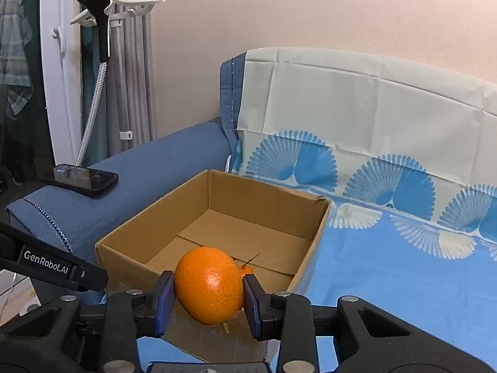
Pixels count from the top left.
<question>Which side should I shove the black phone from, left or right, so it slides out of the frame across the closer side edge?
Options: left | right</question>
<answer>right</answer>
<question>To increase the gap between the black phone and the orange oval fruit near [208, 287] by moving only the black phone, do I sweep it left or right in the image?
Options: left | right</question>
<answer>left</answer>
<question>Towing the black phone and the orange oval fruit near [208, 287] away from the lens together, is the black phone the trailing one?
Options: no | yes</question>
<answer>no</answer>
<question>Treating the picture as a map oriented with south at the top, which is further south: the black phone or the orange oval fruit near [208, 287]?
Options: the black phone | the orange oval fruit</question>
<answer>the black phone</answer>
